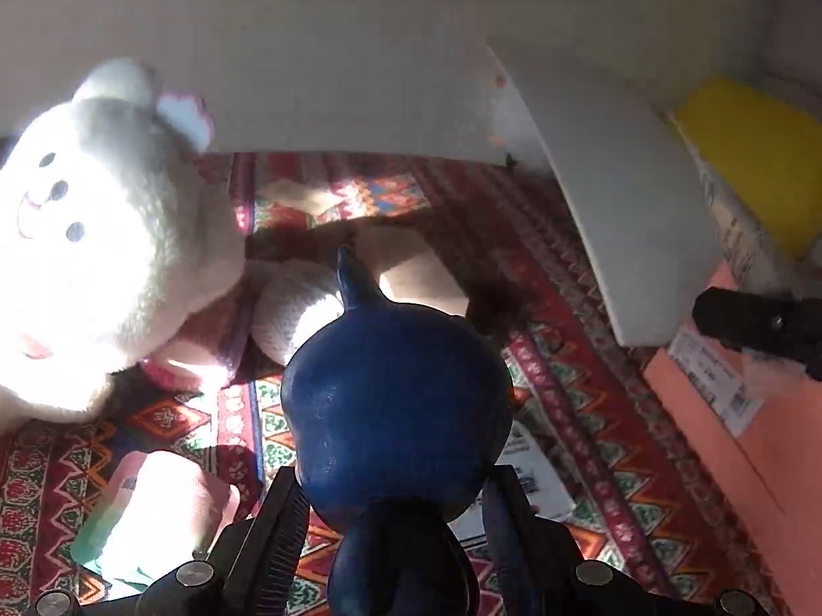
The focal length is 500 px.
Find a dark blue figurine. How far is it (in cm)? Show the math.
Position in the image: (395, 396)
Opposite edges: (297, 452), (482, 486)
Size in pixels = √((482 − 297)² + (486 − 452)²) = 188 px
Real size ≈ 3.8 cm
Depth = focal length × real size ÷ size in pixels = 500 × 3.8 ÷ 188 = 10.1 cm
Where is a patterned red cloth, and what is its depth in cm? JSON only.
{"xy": [650, 513], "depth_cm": 26.7}
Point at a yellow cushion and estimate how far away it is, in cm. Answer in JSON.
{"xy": [794, 168], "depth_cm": 52.0}
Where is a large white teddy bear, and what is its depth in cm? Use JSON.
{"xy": [99, 237], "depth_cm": 17.9}
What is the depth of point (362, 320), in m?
0.104
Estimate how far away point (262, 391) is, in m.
0.289
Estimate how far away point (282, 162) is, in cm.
54.1
